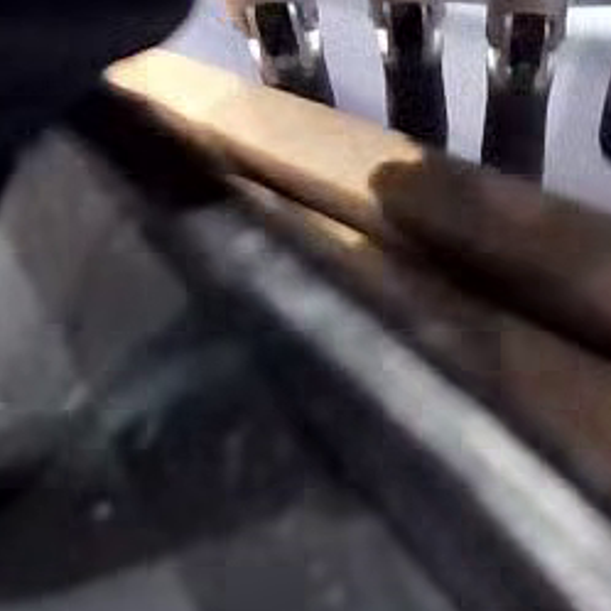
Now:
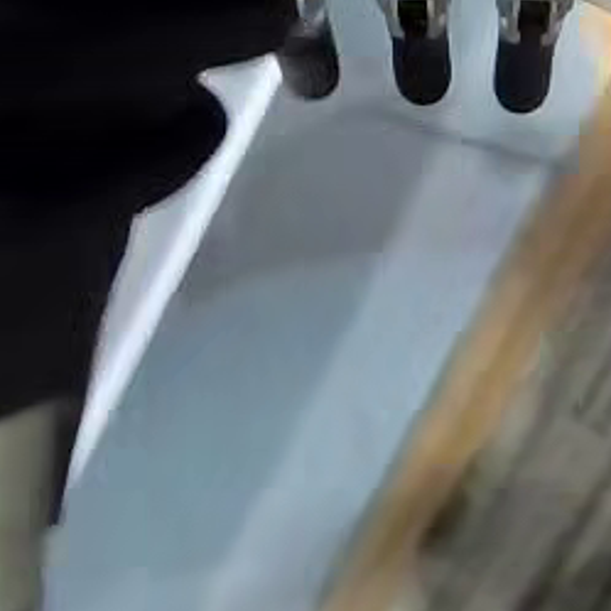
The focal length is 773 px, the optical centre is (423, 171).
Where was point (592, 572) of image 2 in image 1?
out of view
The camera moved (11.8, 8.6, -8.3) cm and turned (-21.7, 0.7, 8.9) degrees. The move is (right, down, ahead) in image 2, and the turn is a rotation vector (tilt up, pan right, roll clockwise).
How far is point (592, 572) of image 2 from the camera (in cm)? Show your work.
In image 1: out of view, so can't triangulate
Depth ~ 60.9 cm
